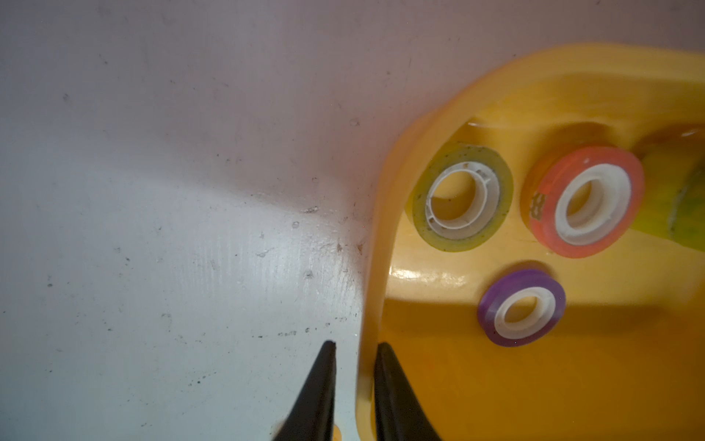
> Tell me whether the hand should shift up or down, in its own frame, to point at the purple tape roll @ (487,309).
The gripper should go down.
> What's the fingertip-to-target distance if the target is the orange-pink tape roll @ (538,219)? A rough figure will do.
I estimate 11 cm.
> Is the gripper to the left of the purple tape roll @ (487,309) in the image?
yes
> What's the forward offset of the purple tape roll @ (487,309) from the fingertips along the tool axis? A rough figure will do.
5 cm more.
